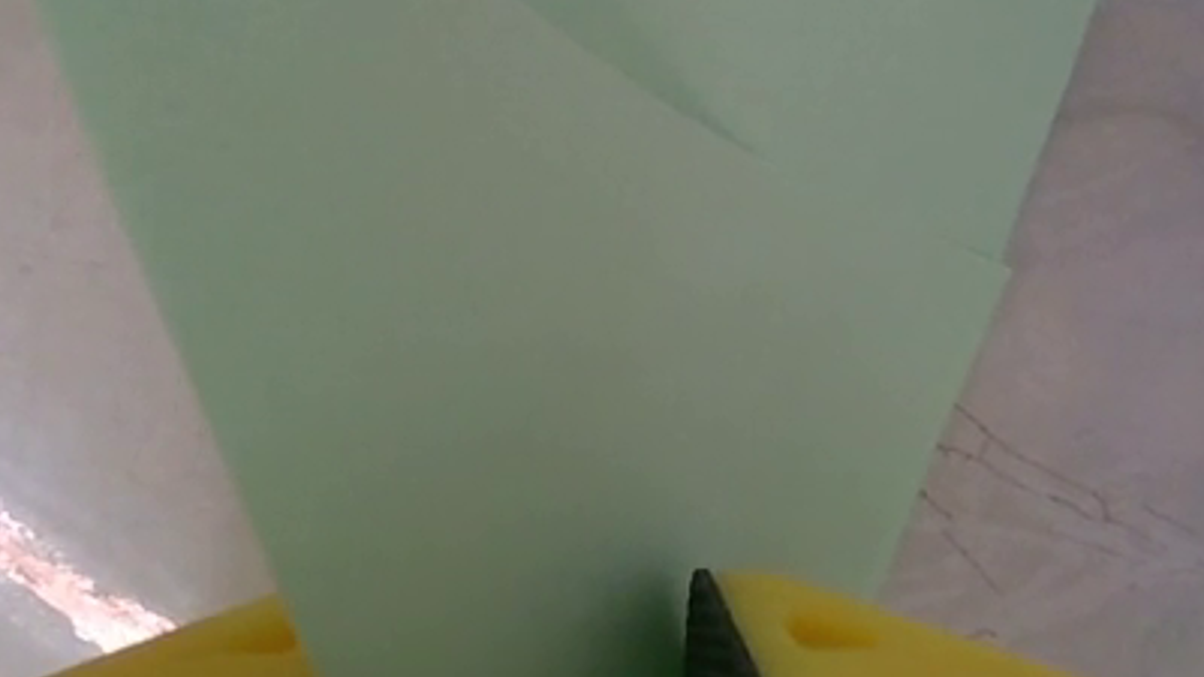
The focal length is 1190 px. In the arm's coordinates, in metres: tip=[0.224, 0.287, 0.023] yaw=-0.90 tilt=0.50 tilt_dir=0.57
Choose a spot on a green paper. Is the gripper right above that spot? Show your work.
Green paper: at (531, 350)
Going straight down, the gripper lands at: (546, 633)
Offset right in the image: about -0.001 m
Offset up in the image: about 0.021 m
Image right, in the arm's axes = (cos(yaw), sin(yaw)) = (cos(-0.90), sin(-0.90)) = (0.622, -0.783)
Image up, in the arm's axes = (-sin(yaw), cos(yaw)) = (0.783, 0.622)
Move = offset right * image right + offset up * image up = -0.001 * (0.622, -0.783) + 0.021 * (0.783, 0.622) = (0.016, 0.014) m
New position = tip + move = (0.224, 0.287) + (0.016, 0.014) = (0.240, 0.301) m
Distance to move = sqrt(0.016^2 + 0.014^2) = 0.021 m
Lined up (within 0.02 m)? 0.021 >= 0.02, so no
